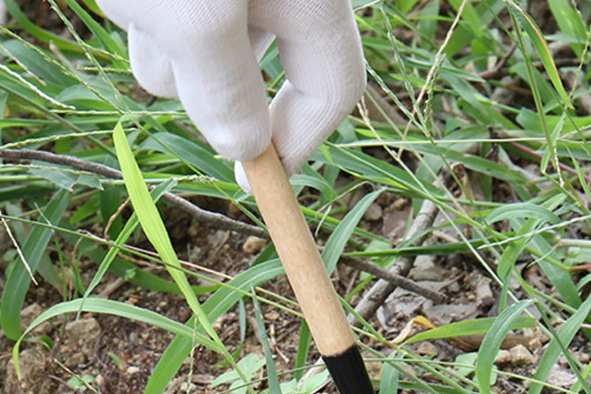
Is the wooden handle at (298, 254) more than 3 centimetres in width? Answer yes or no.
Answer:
no
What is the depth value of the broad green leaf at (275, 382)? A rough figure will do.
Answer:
~52 centimetres
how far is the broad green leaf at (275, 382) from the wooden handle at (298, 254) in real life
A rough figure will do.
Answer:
~6 centimetres
